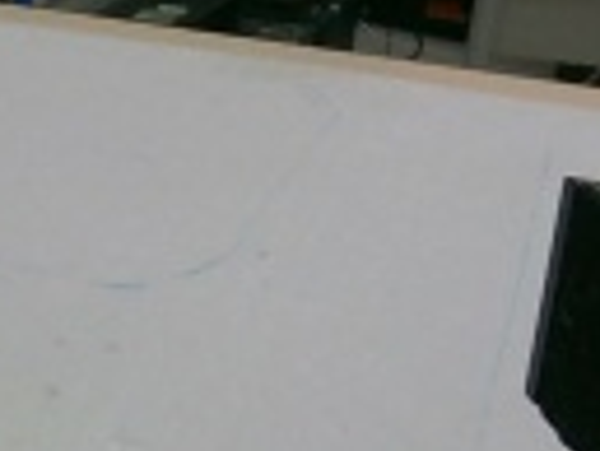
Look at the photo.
How much further from the camera does pixel [230, 6] appear to be than pixel [551, 118]? Answer: 144.8 cm.
How much further from the camera does pixel [593, 2] appear to be than pixel [458, 351]? Answer: 152.0 cm.
How much further from the camera does pixel [72, 127] appear to be than pixel [34, 402]? Answer: 14.1 cm.
How far away does pixel [388, 434] sit from the point where this was shot? Answer: 21.7 cm.
